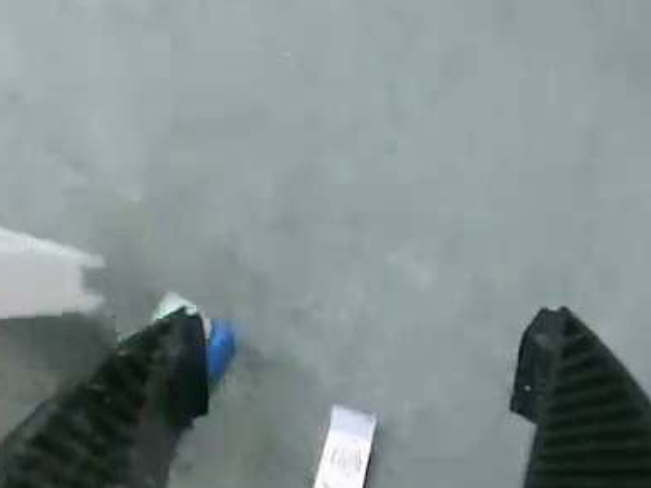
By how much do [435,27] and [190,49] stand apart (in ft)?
0.37

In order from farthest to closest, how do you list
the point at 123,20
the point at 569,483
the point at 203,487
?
the point at 123,20, the point at 203,487, the point at 569,483

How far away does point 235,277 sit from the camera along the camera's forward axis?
0.29m

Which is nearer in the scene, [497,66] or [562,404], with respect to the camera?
[562,404]

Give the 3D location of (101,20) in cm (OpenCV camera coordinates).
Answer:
(-9.5, -9.5, 31.7)

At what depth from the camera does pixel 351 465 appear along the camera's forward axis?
0.858 ft

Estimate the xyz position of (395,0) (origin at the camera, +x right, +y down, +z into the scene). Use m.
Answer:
(0.032, -0.112, 0.352)

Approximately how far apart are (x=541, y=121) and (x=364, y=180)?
0.287 ft

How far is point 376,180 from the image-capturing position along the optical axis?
0.32 meters

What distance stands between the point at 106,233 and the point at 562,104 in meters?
0.21

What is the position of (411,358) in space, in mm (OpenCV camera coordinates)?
(32, 43, 291)

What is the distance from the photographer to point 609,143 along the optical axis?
13.60 inches

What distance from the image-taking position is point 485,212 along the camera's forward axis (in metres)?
0.32

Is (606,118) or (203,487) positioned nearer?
(203,487)

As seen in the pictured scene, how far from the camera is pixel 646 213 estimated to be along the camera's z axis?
336 mm

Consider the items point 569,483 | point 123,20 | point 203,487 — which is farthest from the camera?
point 123,20

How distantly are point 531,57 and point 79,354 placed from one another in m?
0.24

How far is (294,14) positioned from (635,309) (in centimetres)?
18.9

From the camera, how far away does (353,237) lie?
0.30 m

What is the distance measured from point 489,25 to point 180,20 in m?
0.14

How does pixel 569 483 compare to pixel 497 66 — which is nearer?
pixel 569 483

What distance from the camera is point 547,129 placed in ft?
1.12

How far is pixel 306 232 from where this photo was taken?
0.30m
